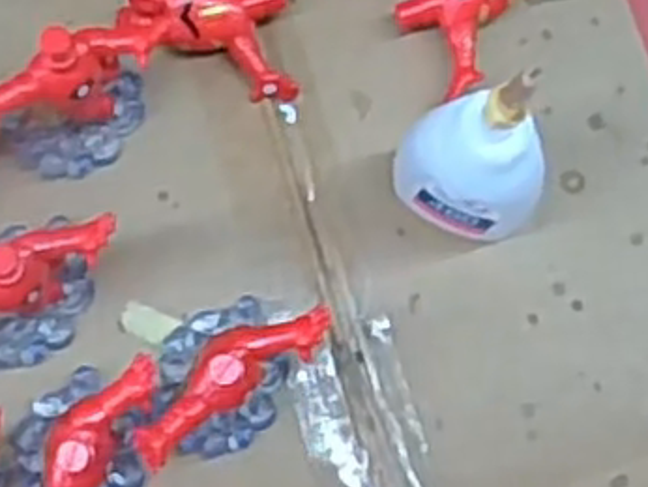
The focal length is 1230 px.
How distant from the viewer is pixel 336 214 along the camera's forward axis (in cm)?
32.0

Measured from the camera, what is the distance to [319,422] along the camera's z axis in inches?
12.15

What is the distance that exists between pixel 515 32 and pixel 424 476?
120 millimetres

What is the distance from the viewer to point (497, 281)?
0.317 metres

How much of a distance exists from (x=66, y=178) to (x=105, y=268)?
0.086ft

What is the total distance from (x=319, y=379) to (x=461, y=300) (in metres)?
0.042

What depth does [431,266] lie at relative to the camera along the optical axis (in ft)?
1.043

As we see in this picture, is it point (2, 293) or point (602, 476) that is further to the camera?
point (602, 476)

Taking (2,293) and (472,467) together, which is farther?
(472,467)

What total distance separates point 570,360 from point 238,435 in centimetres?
8.6

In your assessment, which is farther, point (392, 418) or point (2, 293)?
point (392, 418)

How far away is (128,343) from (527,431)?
0.336ft

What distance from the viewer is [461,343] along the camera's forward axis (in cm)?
31.4

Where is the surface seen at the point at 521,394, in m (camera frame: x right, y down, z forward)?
(0.050, 0.038, 0.311)

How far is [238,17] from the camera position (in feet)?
1.042

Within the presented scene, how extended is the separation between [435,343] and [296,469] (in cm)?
4.7

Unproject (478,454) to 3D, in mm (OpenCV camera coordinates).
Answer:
(38, 53, 308)

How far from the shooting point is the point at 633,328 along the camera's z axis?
316 millimetres

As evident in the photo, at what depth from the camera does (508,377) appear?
31.2 cm

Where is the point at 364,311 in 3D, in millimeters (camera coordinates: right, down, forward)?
(10, 18, 315)

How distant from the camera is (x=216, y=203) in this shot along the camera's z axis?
31.8cm
